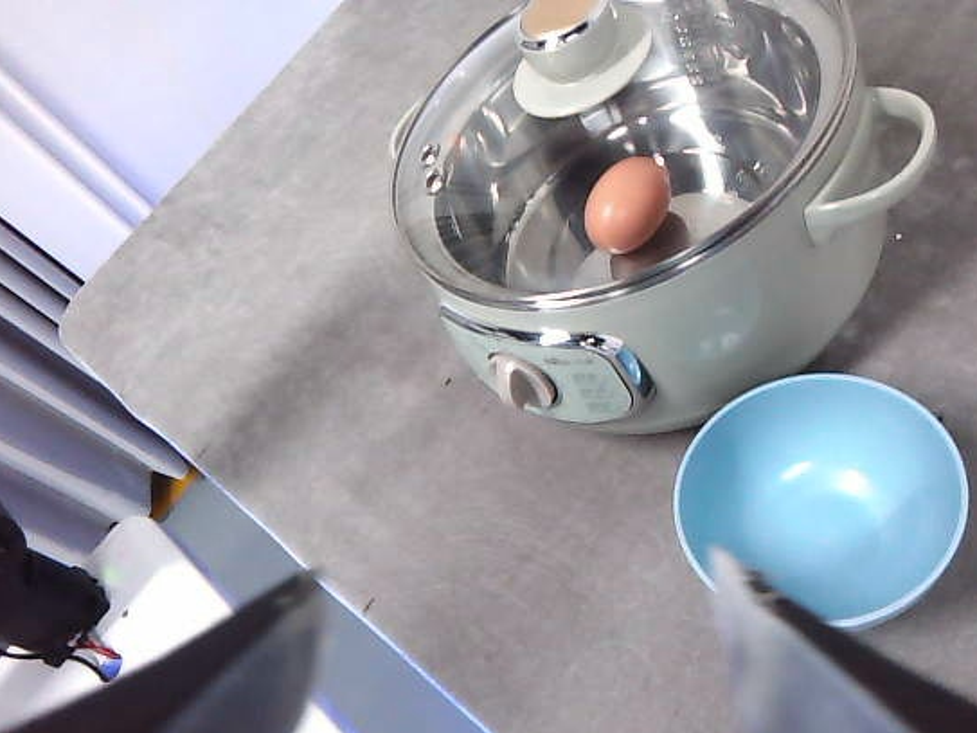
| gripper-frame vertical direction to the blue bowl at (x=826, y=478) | Down |
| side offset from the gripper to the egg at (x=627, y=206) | Right: 5.5 cm |
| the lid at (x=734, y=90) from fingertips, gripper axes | Right: 11.7 cm, then up: 8.4 cm, then forward: 37.7 cm |
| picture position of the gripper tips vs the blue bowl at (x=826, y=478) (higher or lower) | Lower |
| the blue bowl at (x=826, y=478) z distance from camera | 39.4 cm |
